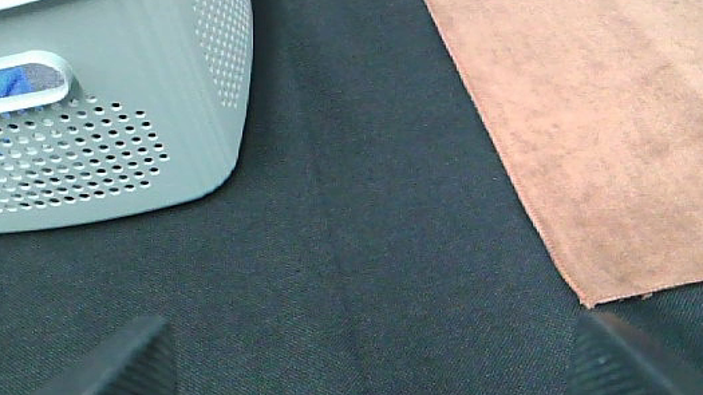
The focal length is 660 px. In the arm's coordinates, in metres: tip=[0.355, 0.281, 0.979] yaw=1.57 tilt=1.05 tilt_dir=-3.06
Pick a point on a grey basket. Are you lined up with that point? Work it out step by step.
Grey basket: pixel (94, 184)
Going straight down, the gripper lands: below the picture
Offset right in the picture: about -0.202 m
Offset up in the picture: about 0.222 m
Picture right, in the arm's axes = (cos(yaw), sin(yaw)) = (cos(1.57), sin(1.57)) = (0.001, 1.000)
Picture up, in the arm's axes = (-sin(yaw), cos(yaw)) = (-1.000, 0.001)
Move = offset right * picture right + offset up * picture up = -0.202 * (0.001, 1.000) + 0.222 * (-1.000, 0.001) = (-0.222, -0.202) m
Target = tip + move = (0.355, 0.281) + (-0.222, -0.202) = (0.133, 0.079) m
Distance to move = sqrt((-0.222)^2 + (-0.202)^2) = 0.300 m
Lined up (within 0.02 m)? 0.300 >= 0.02, so no
